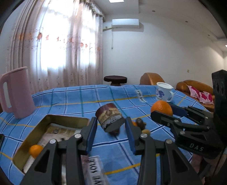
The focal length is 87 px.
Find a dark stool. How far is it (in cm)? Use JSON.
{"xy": [115, 79], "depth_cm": 204.6}
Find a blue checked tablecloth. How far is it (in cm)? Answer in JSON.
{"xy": [79, 99], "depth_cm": 39.3}
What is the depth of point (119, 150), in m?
0.174
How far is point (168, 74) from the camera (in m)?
2.148
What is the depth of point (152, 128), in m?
0.241
